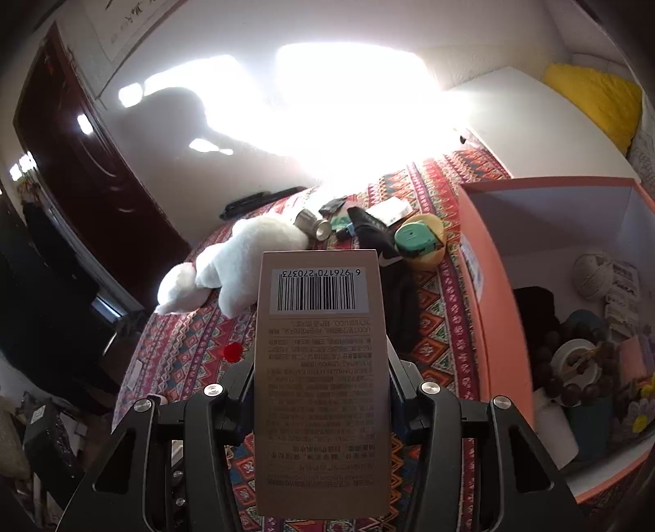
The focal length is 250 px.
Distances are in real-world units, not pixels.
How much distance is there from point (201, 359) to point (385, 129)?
2.406ft

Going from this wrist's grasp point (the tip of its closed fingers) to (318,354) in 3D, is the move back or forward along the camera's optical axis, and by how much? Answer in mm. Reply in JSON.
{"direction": "back", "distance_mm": 37}

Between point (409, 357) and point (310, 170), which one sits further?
point (310, 170)

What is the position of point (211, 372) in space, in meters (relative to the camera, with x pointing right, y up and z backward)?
(-0.185, -0.158, -0.372)

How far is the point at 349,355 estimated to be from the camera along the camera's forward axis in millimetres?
92

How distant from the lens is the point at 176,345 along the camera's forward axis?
467 mm

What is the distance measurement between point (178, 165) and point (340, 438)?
3.210ft

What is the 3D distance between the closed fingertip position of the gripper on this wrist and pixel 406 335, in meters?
0.18

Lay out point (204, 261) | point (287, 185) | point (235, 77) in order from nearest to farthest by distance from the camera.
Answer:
point (204, 261) → point (235, 77) → point (287, 185)

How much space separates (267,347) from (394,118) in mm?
728

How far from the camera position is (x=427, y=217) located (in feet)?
1.22

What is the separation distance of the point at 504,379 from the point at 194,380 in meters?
0.44

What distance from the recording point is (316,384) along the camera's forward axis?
0.288 feet

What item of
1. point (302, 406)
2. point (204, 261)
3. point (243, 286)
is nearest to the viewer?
point (302, 406)

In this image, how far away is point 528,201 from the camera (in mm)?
218

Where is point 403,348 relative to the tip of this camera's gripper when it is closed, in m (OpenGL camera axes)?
(0.092, -0.043, -0.140)

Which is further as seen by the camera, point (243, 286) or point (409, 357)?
point (243, 286)

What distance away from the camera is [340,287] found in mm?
103

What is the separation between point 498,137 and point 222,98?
745 millimetres

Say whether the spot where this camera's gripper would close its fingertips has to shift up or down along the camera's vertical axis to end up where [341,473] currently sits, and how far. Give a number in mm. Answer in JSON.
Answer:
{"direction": "down", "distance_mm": 38}

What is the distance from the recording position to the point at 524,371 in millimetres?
108

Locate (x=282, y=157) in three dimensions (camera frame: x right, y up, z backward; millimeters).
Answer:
(-126, 381, -723)

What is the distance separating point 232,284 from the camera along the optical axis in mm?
417

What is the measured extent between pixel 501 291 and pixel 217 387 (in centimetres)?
19.0

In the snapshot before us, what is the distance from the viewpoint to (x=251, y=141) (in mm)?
688

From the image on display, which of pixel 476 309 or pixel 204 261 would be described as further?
pixel 204 261

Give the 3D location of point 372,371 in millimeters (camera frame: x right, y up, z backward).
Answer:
(19, -35, -89)
